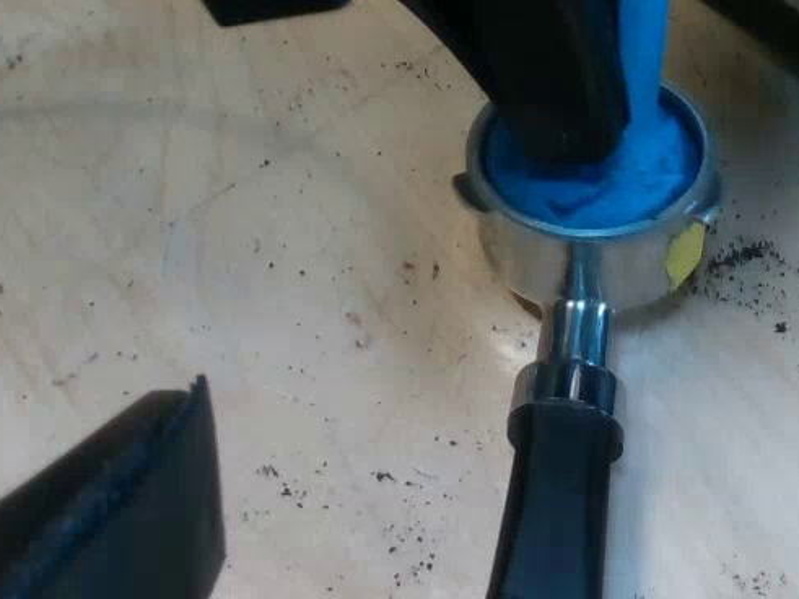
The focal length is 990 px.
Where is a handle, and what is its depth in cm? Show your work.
Position in the image: (565, 440)
Endpoints: (507, 496), (606, 508)
Apparent size = √((606 − 507)² + (508 − 496)²) = 100 px
True size ≈ 2.0 cm
Depth = focal length × true size ÷ apparent size = 990 × 2.0 ÷ 100 = 19.8 cm
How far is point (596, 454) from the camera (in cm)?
20.8
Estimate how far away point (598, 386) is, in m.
0.218
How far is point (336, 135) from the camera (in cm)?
29.1
